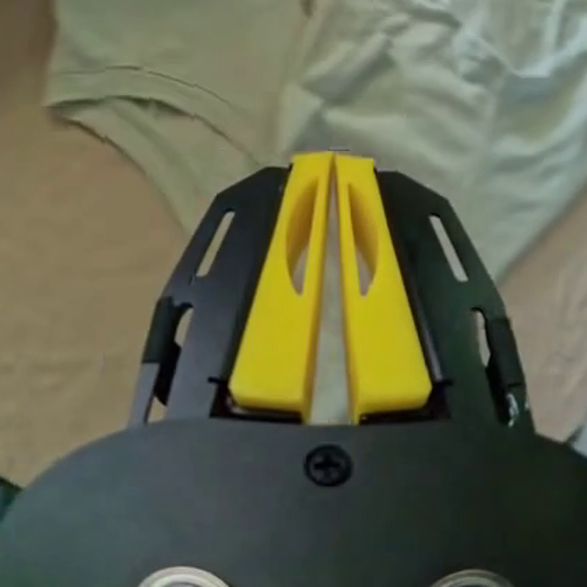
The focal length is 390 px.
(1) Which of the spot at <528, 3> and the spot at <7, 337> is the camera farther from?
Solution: It would be the spot at <528, 3>.
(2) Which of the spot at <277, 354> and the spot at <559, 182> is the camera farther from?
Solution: It would be the spot at <559, 182>.
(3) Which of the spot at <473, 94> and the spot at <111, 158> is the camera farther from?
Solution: It would be the spot at <473, 94>.
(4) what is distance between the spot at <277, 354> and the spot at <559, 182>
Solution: Somewhere around 0.315 meters.
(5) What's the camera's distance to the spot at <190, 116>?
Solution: I'd estimate 0.218 meters.
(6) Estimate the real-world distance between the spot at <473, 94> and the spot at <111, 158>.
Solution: Looks like 0.265 meters.
